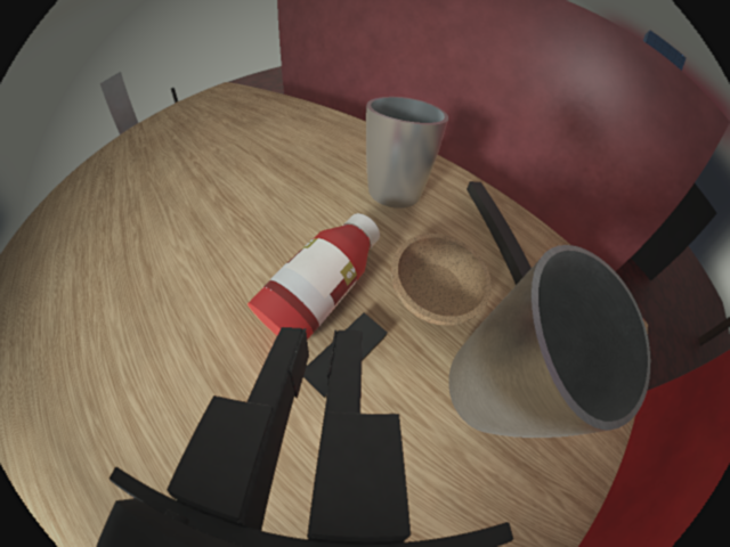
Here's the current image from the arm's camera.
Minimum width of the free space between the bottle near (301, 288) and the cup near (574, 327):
90 millimeters
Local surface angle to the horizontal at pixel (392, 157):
87 degrees
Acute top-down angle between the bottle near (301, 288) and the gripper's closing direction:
57 degrees
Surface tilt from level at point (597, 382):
89 degrees
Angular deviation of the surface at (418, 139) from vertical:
2 degrees
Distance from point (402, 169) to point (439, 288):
112 millimeters
